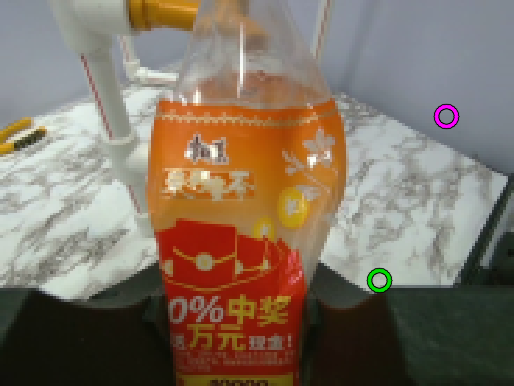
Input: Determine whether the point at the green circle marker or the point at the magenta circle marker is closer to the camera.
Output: the point at the green circle marker
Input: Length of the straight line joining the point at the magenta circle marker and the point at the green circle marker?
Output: 42.4 centimeters
